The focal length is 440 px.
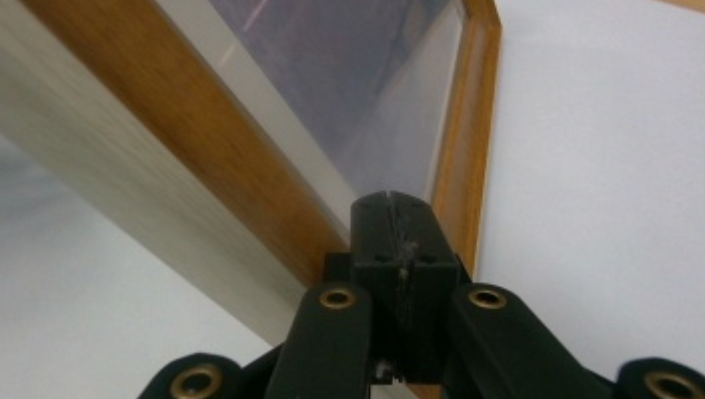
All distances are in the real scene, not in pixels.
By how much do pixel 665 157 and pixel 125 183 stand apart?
0.225 meters

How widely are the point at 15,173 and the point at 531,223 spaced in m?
0.296

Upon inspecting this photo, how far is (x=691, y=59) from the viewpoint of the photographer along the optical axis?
0.249 meters

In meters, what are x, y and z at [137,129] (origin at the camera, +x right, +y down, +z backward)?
(-0.031, -0.010, -0.063)

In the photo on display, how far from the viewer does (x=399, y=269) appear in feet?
0.257

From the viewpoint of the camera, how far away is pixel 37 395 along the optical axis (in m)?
0.164

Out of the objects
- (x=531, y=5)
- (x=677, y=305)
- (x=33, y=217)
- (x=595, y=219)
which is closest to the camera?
(x=677, y=305)

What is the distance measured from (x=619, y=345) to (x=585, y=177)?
0.267ft

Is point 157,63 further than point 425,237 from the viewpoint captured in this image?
No

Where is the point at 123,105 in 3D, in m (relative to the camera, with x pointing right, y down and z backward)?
(-0.032, -0.013, -0.060)

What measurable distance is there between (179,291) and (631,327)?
0.178 meters

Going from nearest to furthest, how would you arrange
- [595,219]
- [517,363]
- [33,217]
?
[517,363] → [595,219] → [33,217]

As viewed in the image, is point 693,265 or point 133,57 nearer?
point 133,57

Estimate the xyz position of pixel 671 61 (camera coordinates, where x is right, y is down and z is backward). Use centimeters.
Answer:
(18.0, -7.8, -25.0)

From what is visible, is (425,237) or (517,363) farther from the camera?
(425,237)

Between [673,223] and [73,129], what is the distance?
8.22 inches

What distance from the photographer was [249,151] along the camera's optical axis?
0.080 m

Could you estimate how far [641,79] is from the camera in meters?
0.243

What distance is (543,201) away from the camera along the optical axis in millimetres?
196

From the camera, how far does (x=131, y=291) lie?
0.191 meters

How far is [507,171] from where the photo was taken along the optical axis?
0.691 ft

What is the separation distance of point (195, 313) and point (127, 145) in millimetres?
130

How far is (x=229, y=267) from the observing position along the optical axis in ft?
0.291
